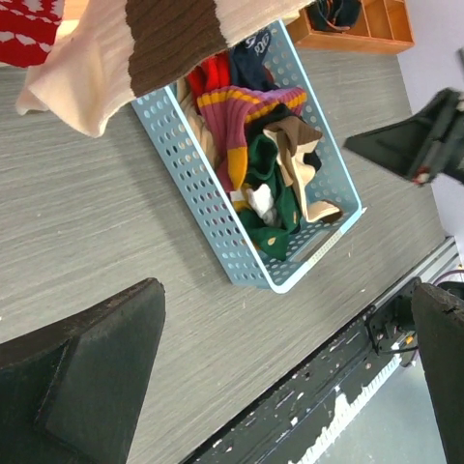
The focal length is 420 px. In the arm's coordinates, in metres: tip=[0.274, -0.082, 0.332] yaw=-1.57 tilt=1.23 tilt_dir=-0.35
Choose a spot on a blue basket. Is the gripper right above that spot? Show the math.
Blue basket: pixel (255, 270)
Where the gripper would land: (45, 308)
Gap right in the image ≈ 0.188 m
Gap up in the image ≈ 0.045 m
Image right, in the arm's axes = (cos(yaw), sin(yaw)) = (cos(-1.57), sin(-1.57)) = (0.001, -1.000)
Image up, in the arm's axes = (-sin(yaw), cos(yaw)) = (1.000, 0.001)
Move = gap right · image right + gap up · image up = 0.188 · (0.001, -1.000) + 0.045 · (1.000, 0.001) = (0.045, -0.188) m
Goal = tip + move = (0.274, -0.082) + (0.045, -0.188) = (0.319, -0.270) m
Length of the move = √(0.045² + (-0.188)²) = 0.193 m
Lined up (within 0.02 m)? 0.193 ≥ 0.02, so no
